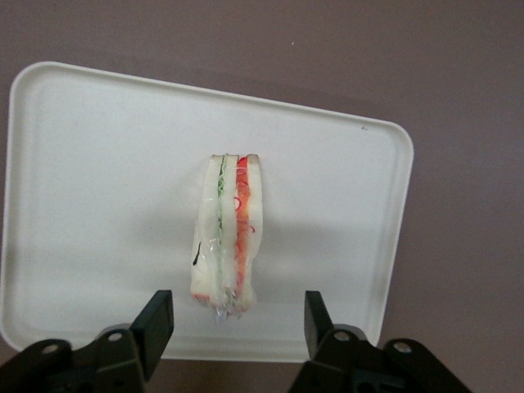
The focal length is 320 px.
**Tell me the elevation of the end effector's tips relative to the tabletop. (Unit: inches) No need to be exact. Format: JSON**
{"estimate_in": 6}

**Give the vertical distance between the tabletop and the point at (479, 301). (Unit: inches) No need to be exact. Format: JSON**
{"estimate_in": 0}

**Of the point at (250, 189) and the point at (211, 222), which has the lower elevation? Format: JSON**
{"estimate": "point at (250, 189)"}

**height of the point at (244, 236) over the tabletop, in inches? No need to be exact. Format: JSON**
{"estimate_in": 3}

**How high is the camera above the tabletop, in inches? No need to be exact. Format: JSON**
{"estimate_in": 13}

